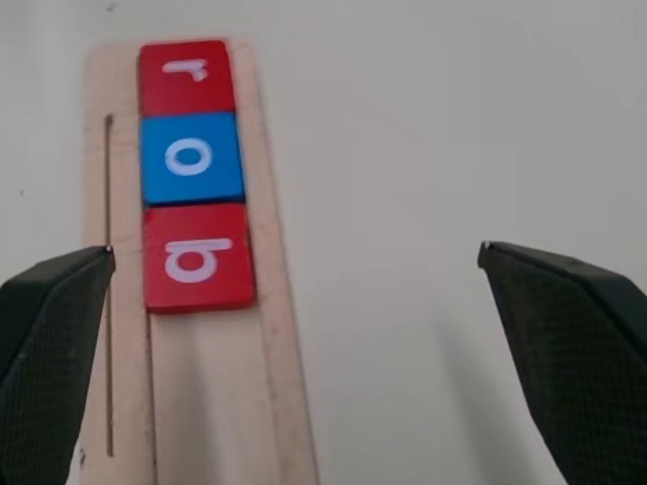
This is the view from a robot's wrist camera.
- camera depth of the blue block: 17.1 centimeters
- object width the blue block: 3.1 centimeters
